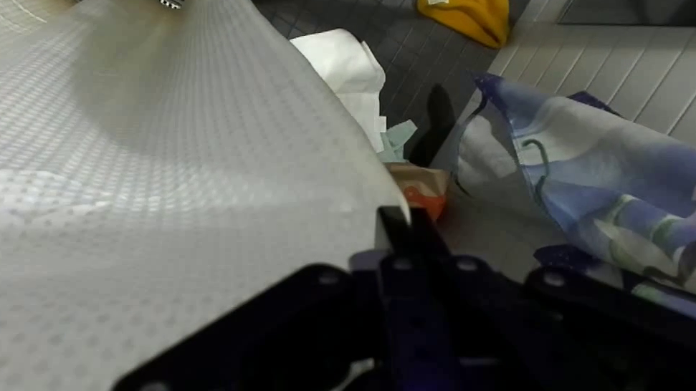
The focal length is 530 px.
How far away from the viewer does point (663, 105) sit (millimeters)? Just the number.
912
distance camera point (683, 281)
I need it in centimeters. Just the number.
60.4
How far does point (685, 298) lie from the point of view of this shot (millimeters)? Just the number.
619
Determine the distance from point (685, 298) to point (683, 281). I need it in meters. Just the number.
0.029
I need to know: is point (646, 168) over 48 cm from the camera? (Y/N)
Y
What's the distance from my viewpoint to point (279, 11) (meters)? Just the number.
1.217
